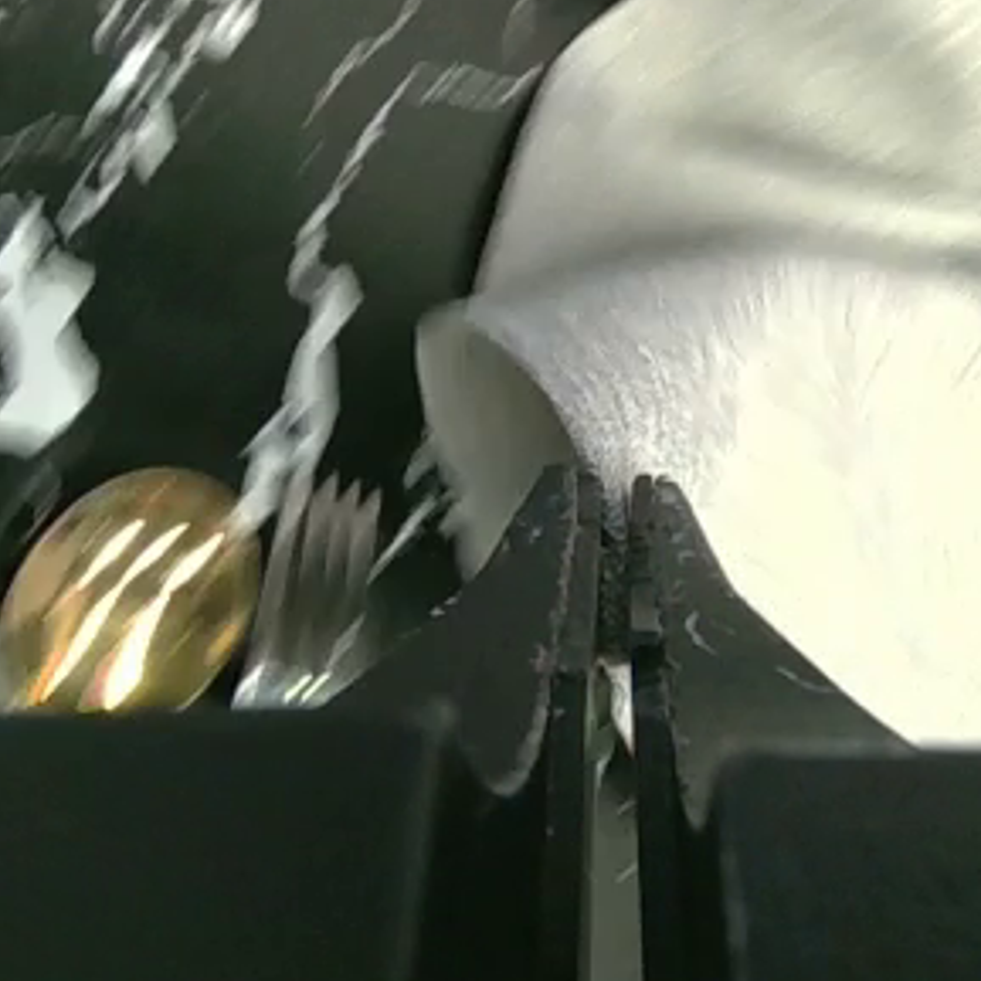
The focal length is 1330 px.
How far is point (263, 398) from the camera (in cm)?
25.5
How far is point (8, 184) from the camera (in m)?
0.23
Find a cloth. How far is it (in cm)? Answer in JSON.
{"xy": [829, 266], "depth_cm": 31.8}
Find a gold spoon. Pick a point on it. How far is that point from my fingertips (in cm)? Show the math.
Where the fingertips would meet: at (626, 510), depth ~ 14.9 cm
Gold spoon: at (130, 605), depth ~ 21.5 cm
Ahead = object depth - fingertip depth = 21.5 - 14.9 = 6.6 cm
Right of the fingertips ~ -8.2 cm
Down from the fingertips ~ 2.4 cm
Total distance = sqrt(ahead**2 + right**2 + down**2) = sqrt(6.6**2 + (-8.2)**2 + 2.4**2) = 10.8 cm
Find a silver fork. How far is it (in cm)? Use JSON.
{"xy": [310, 639], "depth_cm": 25.8}
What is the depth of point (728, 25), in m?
0.32
